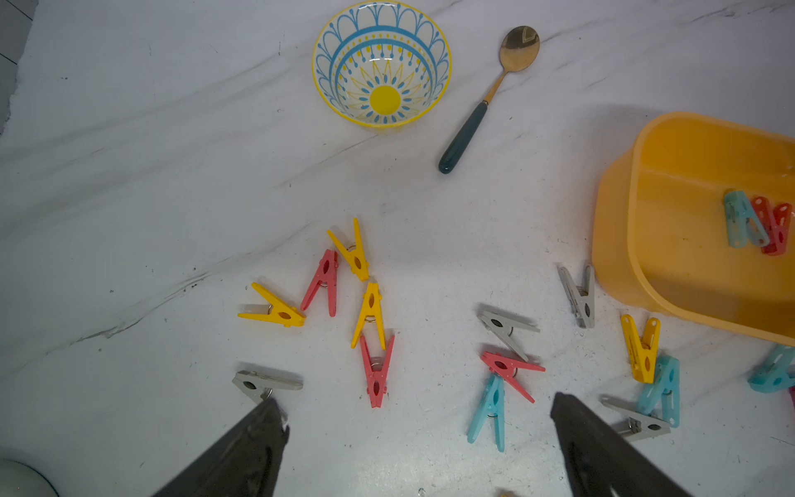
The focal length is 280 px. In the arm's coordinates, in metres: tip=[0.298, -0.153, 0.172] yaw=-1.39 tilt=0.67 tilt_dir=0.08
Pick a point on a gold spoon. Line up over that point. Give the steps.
Gold spoon: at (486, 103)
Spot straight below the gripper: (394, 348)
Offset right in the picture ≈ 0.094 m
Offset up in the picture ≈ 0.226 m
Picture right, in the arm's axes = (cos(yaw), sin(yaw)) = (cos(-1.39), sin(-1.39)) = (0.180, -0.984)
Picture up, in the arm's axes = (-sin(yaw), cos(yaw)) = (0.984, 0.180)
Move = offset right * picture right + offset up * picture up = 0.094 * (0.180, -0.984) + 0.226 * (0.984, 0.180) = (0.239, -0.052) m
Target = tip + move = (0.298, -0.153) + (0.239, -0.052) = (0.537, -0.205) m
Distance to move = sqrt(0.239^2 + (-0.052)^2) = 0.245 m
Lined up before the move (within 0.02 m)? 0.245 >= 0.02, so no
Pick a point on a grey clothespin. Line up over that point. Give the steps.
Grey clothespin: at (578, 297)
Spot straight below the gripper: (394, 348)
Offset right in the picture ≈ 0.168 m
Offset up in the picture ≈ 0.040 m
Picture right, in the arm's axes = (cos(yaw), sin(yaw)) = (cos(-1.39), sin(-1.39)) = (0.180, -0.984)
Picture up, in the arm's axes = (-sin(yaw), cos(yaw)) = (0.984, 0.180)
Move = offset right * picture right + offset up * picture up = 0.168 * (0.180, -0.984) + 0.040 * (0.984, 0.180) = (0.070, -0.158) m
Target = tip + move = (0.298, -0.153) + (0.070, -0.158) = (0.368, -0.311) m
Distance to move = sqrt(0.070^2 + (-0.158)^2) = 0.173 m
Lined up before the move (within 0.02 m)? 0.173 >= 0.02, so no
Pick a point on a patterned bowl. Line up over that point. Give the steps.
Patterned bowl: at (344, 65)
Spot straight below the gripper: (394, 348)
Offset right in the picture ≈ -0.050 m
Offset up in the picture ≈ 0.246 m
Picture right, in the arm's axes = (cos(yaw), sin(yaw)) = (cos(-1.39), sin(-1.39)) = (0.180, -0.984)
Picture up, in the arm's axes = (-sin(yaw), cos(yaw)) = (0.984, 0.180)
Move = offset right * picture right + offset up * picture up = -0.050 * (0.180, -0.984) + 0.246 * (0.984, 0.180) = (0.233, 0.093) m
Target = tip + move = (0.298, -0.153) + (0.233, 0.093) = (0.531, -0.060) m
Distance to move = sqrt(0.233^2 + 0.093^2) = 0.251 m
Lined up before the move (within 0.02 m)? 0.251 >= 0.02, so no
